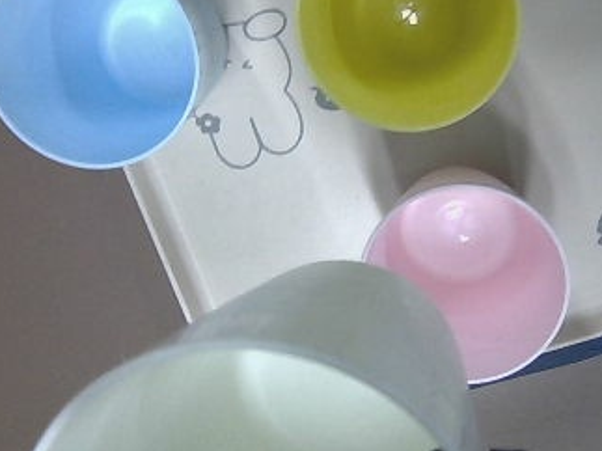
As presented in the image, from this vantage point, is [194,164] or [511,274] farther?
[194,164]

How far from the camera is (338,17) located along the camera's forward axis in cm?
34.0

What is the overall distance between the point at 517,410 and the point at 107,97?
23.5cm

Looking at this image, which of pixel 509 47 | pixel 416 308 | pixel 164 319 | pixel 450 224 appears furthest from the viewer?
pixel 164 319

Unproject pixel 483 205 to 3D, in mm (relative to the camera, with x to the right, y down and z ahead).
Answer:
(79, -8, 368)

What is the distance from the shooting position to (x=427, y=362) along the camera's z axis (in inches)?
6.70

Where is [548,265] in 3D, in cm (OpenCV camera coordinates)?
(9.5, 1.6, 32.3)

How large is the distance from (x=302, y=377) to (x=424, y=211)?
166mm

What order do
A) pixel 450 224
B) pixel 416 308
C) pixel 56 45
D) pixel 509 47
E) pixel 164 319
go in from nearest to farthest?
pixel 416 308
pixel 509 47
pixel 56 45
pixel 450 224
pixel 164 319

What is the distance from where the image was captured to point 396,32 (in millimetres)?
367

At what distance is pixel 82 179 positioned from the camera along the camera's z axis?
1.339ft

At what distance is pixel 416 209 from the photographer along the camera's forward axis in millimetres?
371

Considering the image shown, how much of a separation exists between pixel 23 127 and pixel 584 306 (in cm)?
24.9

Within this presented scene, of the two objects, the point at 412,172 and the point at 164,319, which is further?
the point at 164,319

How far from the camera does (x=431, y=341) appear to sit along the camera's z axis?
189mm

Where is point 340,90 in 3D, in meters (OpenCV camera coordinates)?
(0.014, -0.048, 0.303)

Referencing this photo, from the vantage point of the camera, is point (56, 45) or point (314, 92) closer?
point (56, 45)

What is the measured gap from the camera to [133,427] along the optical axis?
18.6 cm

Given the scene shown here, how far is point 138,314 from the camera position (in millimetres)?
422

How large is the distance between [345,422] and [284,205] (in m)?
0.184

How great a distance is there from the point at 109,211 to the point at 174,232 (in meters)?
0.031

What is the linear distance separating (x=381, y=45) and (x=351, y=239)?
8.9 cm

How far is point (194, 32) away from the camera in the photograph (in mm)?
301
